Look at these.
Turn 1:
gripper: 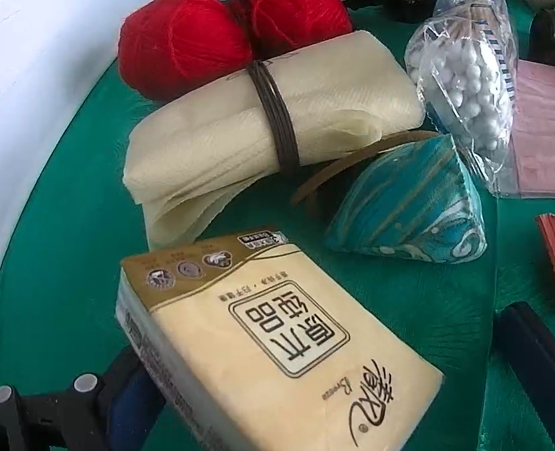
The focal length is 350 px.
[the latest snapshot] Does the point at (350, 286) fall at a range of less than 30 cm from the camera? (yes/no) Yes
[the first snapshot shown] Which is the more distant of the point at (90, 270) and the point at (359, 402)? The point at (90, 270)
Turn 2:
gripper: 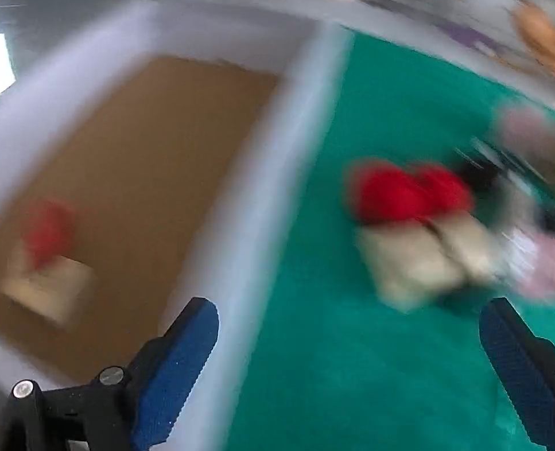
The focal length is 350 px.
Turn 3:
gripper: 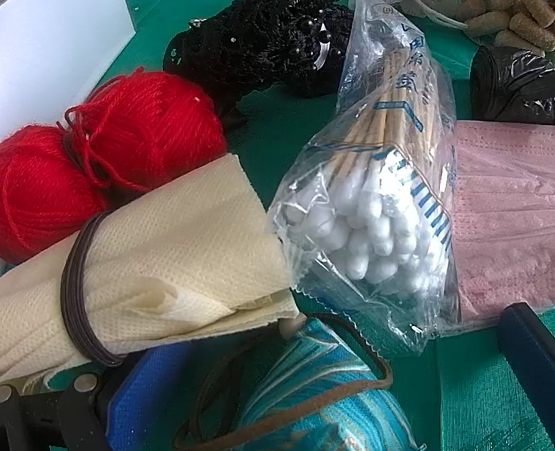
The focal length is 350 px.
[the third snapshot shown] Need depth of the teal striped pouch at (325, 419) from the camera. 6.6 cm
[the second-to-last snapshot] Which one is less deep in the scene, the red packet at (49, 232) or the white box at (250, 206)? The white box
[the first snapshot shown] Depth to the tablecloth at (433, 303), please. 10.7 cm
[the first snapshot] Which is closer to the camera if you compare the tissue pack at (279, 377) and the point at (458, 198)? The tissue pack at (279, 377)
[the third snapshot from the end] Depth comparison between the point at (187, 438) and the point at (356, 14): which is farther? The point at (356, 14)
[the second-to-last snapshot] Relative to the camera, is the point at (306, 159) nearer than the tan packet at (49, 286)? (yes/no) No
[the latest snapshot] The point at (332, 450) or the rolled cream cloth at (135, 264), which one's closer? The point at (332, 450)
